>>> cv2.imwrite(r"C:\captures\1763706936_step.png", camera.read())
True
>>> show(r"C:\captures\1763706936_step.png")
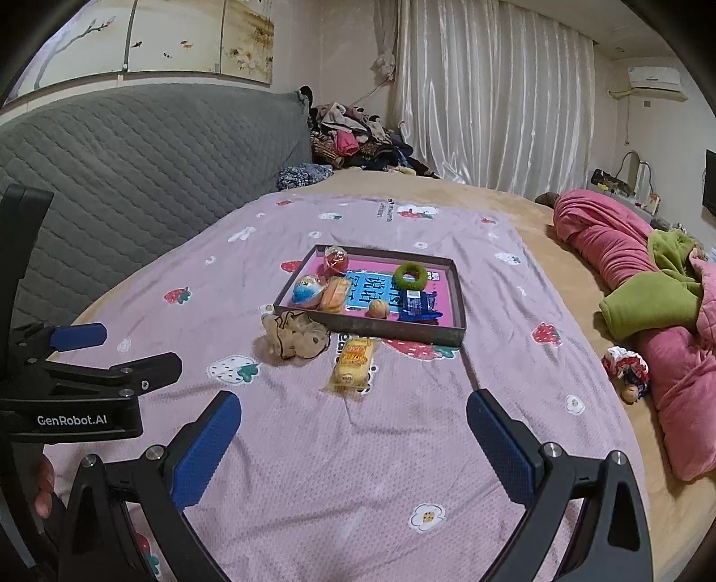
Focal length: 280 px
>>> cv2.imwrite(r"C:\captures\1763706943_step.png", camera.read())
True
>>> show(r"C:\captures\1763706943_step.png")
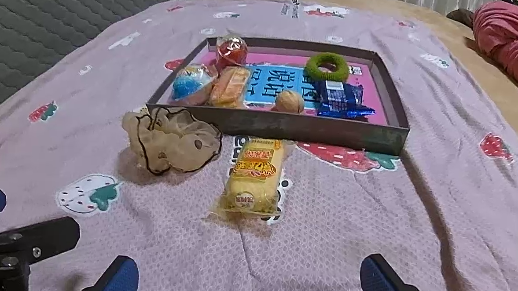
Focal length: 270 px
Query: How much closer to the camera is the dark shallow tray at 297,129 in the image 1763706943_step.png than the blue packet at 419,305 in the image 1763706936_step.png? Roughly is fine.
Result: 15 cm.
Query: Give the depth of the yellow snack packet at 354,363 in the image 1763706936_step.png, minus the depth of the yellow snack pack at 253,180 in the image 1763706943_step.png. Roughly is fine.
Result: 12 cm.
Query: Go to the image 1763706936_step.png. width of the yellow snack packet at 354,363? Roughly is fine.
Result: 4 cm.
